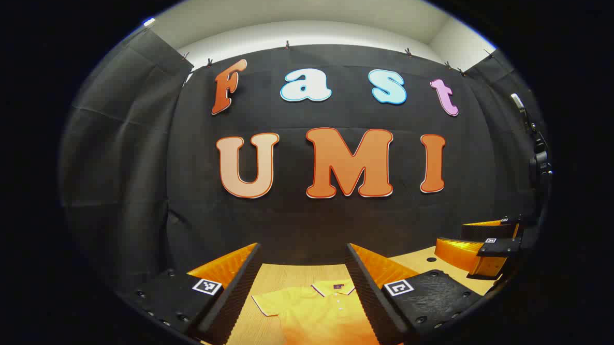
How far apart, point to point, are the wooden table seen at column 283, row 274 and the point at column 262, row 222? Answer in m.
0.292
How far apart, point to point, are the point at column 184, row 194 and the point at column 189, row 200? Answer in m.
0.044
How far apart, point to point, are the point at column 397, row 68 and the point at column 177, row 222? Answer in m.
1.523
How far apart, point to point, are the point at column 237, row 59 and the point at column 332, row 298? Answer in m.
1.471
Guess how far the wooden table seen at column 283, row 274 is from the lens. Answer in m.
0.603
Please report the distance between the lens and the point at column 237, row 59. Answer in m.
0.756
When you look at this photo, can you tell me which of the two, the point at column 332, row 298 or the point at column 177, row 222, is positioned farther away from the camera that took it?
point at column 177, row 222
